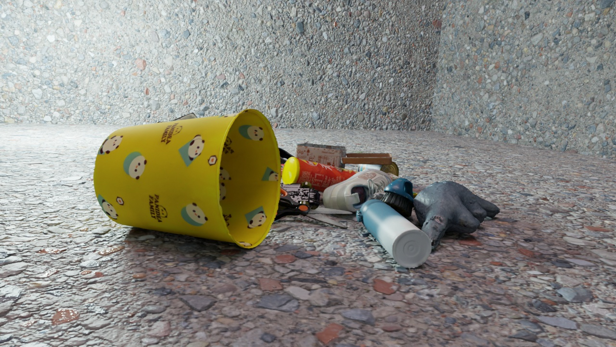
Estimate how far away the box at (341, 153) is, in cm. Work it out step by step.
Edge pixels: (295, 151), (390, 162)
Physical size across the view ≈ 26.8 cm
Size in pixels = √((390 - 295)² + (162 - 151)²) = 96 px
Focal length ≈ 440 px
Depth = focal length · physical size / size in pixels = 440 · 26.8 / 96 = 122.8 cm
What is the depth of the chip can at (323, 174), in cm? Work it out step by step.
Edge pixels: (283, 164), (349, 177)
Physical size across the view ≈ 16.5 cm
Size in pixels = √((349 - 283)² + (177 - 164)²) = 67 px
Depth = focal length · physical size / size in pixels = 440 · 16.5 / 67 = 108.4 cm
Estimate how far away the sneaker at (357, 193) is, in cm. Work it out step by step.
Edge pixels: (324, 206), (389, 174)
Physical size across the view ≈ 16.8 cm
Size in pixels = √((389 - 324)² + (206 - 174)²) = 72 px
Depth = focal length · physical size / size in pixels = 440 · 16.8 / 72 = 102.7 cm
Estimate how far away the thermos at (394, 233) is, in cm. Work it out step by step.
Edge pixels: (359, 208), (426, 259)
Physical size across the view ≈ 14.9 cm
Size in pixels = √((426 - 359)² + (259 - 208)²) = 84 px
Depth = focal length · physical size / size in pixels = 440 · 14.9 / 84 = 78.0 cm
